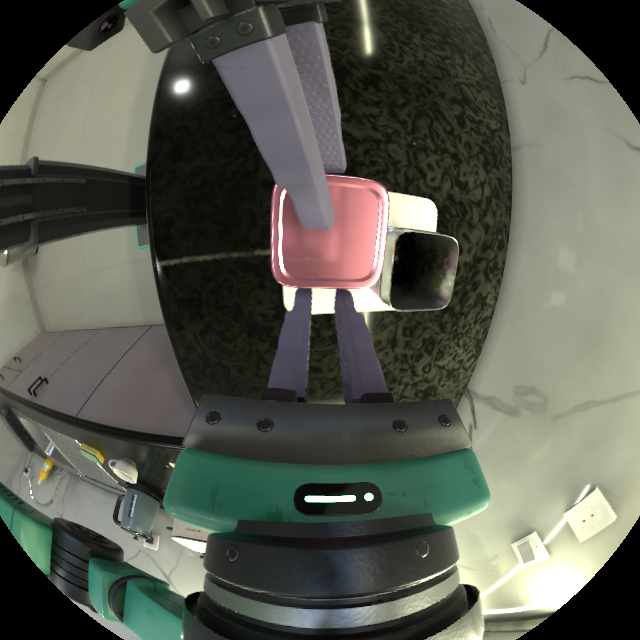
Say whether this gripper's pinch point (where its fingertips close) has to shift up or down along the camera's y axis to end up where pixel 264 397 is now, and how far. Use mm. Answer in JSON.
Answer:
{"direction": "down", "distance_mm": 42}

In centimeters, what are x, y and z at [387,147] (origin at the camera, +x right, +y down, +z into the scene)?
(9.3, -23.9, 24.0)

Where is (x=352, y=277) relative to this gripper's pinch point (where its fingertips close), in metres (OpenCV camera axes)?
(0.020, -0.013, -0.016)

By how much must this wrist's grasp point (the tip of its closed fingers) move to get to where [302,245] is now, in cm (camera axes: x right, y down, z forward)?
(-1.4, -3.1, -2.9)

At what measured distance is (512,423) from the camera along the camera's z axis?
316 mm

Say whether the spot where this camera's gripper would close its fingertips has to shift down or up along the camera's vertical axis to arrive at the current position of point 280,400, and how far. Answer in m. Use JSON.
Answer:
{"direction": "down", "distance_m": 0.043}

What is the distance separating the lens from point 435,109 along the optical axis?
8.31 inches

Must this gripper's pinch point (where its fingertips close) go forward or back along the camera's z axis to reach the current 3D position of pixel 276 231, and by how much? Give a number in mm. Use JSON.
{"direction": "back", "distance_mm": 35}

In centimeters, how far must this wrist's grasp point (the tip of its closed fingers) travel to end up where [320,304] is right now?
13.8

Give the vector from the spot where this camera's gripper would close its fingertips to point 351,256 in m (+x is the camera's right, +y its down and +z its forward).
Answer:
(0.018, -0.026, -0.023)

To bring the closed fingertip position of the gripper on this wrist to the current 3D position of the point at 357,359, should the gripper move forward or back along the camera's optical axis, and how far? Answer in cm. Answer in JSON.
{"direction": "back", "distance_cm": 7.2}

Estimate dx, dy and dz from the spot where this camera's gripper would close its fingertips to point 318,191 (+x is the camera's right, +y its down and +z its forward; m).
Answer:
(-0.003, -0.039, -0.081)

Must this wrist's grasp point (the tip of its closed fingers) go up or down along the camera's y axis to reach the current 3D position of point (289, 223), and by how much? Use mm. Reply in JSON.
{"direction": "up", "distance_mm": 44}

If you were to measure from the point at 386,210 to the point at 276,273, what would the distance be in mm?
84

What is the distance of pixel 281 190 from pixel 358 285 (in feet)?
0.265

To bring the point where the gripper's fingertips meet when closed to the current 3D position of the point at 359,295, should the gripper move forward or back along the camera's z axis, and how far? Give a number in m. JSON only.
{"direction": "forward", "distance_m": 0.141}

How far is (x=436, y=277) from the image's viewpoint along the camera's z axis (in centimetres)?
22.1

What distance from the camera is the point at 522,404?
0.981 ft

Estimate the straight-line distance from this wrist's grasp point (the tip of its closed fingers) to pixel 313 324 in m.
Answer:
0.171

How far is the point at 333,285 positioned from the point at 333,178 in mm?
71
